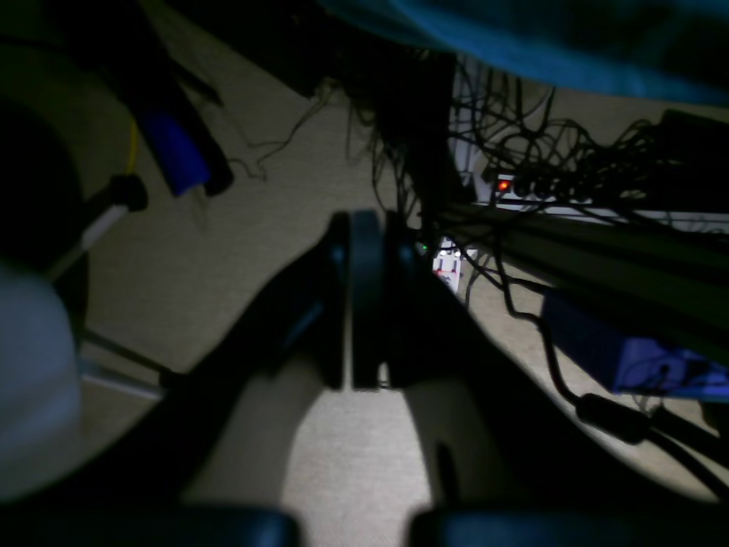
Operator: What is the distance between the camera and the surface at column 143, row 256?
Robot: 94.0 cm
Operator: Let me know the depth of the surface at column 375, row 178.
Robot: 90.3 cm
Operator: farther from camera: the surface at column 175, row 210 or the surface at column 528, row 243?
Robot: the surface at column 175, row 210
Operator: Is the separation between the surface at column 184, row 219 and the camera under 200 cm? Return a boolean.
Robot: true
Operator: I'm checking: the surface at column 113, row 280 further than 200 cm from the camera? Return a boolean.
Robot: false
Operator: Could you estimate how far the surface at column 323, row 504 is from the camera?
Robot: 104.5 cm
